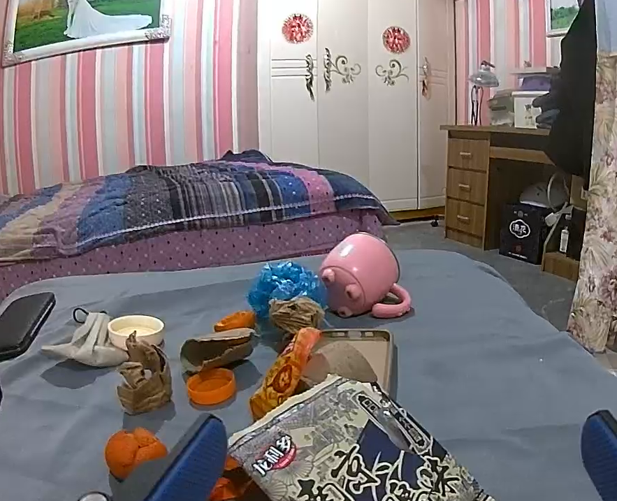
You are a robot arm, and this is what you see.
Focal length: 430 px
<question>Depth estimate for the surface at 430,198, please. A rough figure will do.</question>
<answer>3.26 meters</answer>
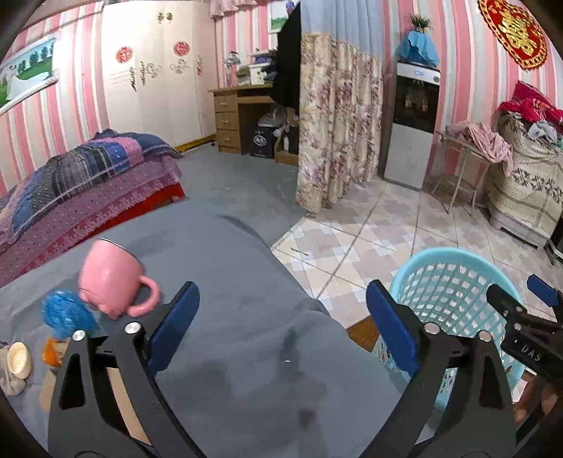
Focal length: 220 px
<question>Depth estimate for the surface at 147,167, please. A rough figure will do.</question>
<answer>0.95 meters</answer>
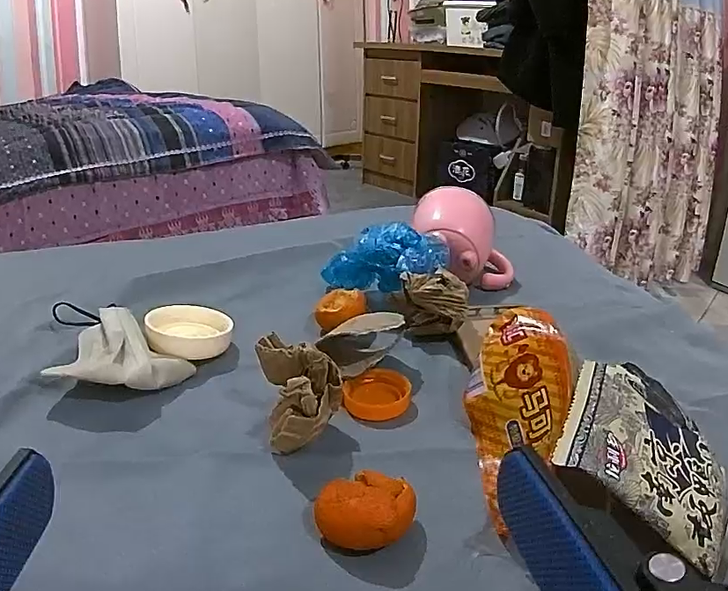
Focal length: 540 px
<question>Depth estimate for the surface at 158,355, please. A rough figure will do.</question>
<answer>0.33 meters</answer>
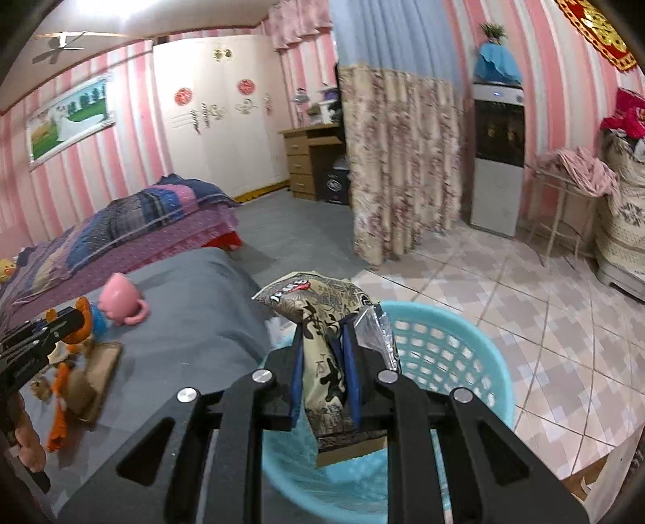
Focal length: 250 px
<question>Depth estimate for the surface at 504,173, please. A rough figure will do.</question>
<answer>1.18 meters</answer>
